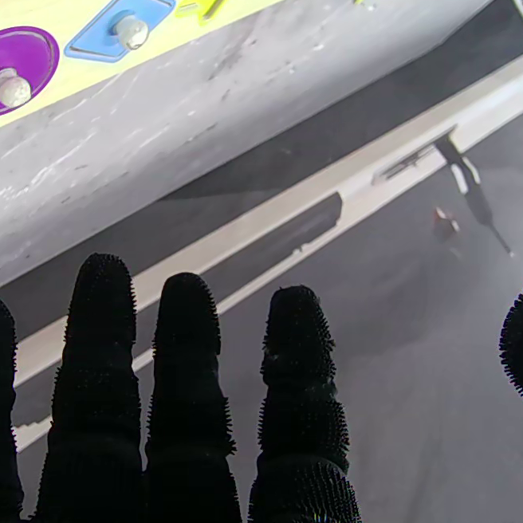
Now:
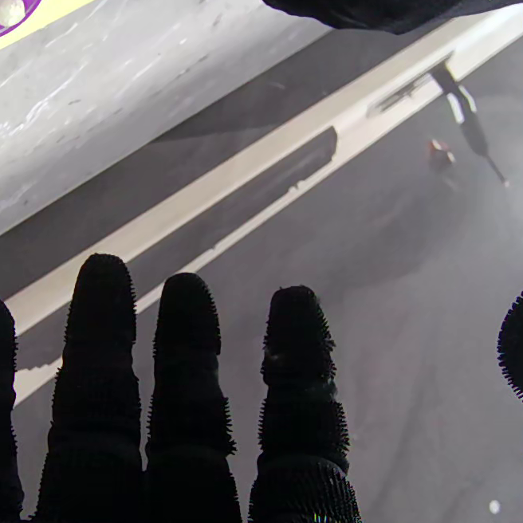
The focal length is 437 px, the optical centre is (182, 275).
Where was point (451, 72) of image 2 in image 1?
[455, 145]
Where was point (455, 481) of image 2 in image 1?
out of view
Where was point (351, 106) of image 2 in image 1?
[356, 173]
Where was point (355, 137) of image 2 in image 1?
[360, 203]
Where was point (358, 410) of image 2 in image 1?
[360, 485]
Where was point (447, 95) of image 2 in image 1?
[451, 166]
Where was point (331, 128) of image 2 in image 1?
[336, 194]
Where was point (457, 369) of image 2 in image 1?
[465, 445]
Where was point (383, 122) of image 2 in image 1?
[388, 189]
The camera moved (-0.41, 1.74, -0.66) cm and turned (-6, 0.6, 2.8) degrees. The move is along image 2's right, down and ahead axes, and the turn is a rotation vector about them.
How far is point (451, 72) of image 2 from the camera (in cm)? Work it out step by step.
Same point in image 1: (455, 145)
Lens distortion: small
Corrected for the turn = (455, 145) rotated by (6, -0.6, -2.8) degrees = (451, 81)
Disparity in y = 81 - 72 = 9 px, too small to triangulate
Estimated depth ≈ 75.6 cm
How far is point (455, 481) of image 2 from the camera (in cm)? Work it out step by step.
Same point in image 1: out of view, so can't triangulate
Estimated depth ≈ 68.1 cm
